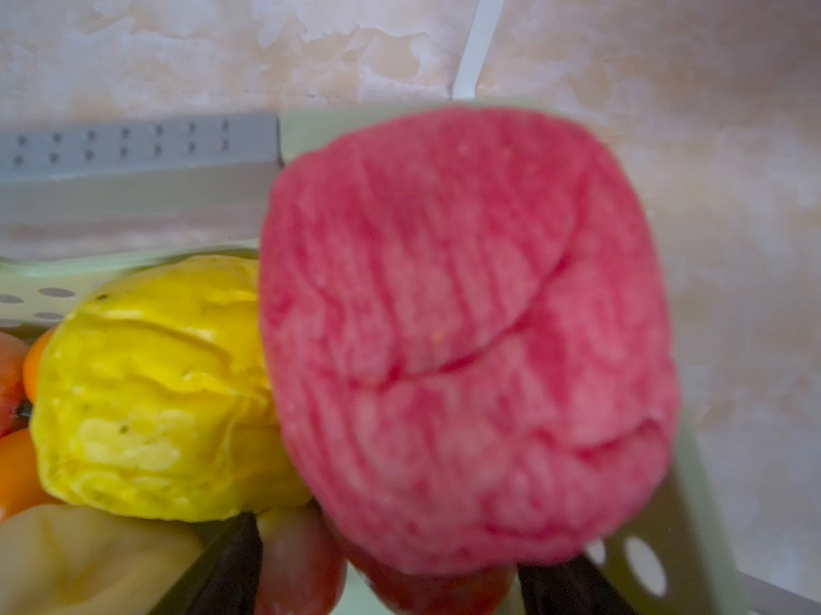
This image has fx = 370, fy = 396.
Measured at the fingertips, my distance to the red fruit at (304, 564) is 2.0 cm.
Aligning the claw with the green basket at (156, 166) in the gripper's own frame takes 4.7 cm left and 7.8 cm up.
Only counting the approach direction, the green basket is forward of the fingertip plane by 2.1 cm.
